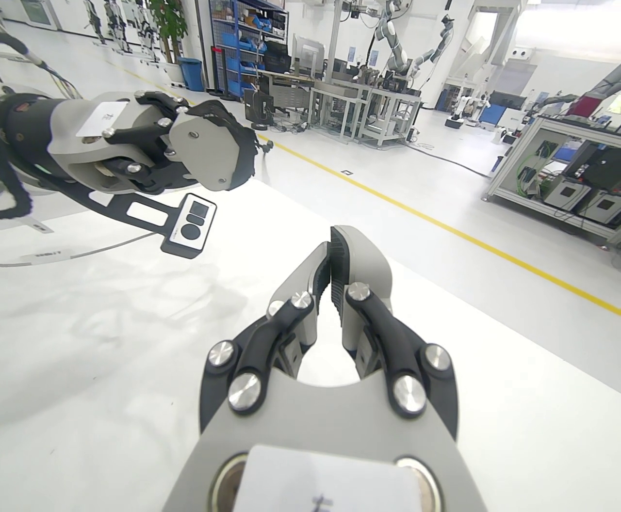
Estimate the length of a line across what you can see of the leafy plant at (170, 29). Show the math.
True span ~ 49.5 cm
Edges: (159, 32), (186, 25)
Span in pixels = sqrt((186 - 159)**2 + (32 - 25)**2) = 28 px
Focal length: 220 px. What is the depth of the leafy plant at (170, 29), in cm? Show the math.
Depth = focal length * true span / span in pixels = 220 * 49.5 / 28 = 388.9 cm
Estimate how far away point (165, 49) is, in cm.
401.0
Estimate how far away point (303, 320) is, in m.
0.079
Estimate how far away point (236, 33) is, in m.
3.683
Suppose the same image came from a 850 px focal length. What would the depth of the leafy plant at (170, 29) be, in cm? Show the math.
Depth = focal length * true span / span in pixels = 850 * 49.5 / 28 = 1502.7 cm
